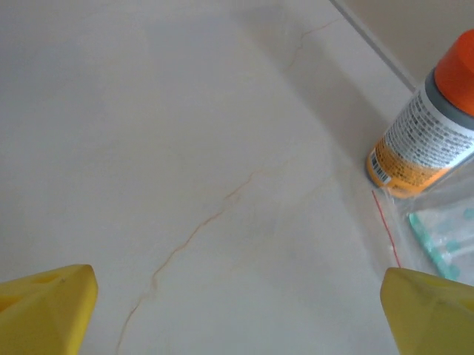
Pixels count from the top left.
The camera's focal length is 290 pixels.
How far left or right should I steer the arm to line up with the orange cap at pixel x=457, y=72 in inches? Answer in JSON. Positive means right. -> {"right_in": 4.4}
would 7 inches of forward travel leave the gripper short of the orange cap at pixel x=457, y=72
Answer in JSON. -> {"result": false}
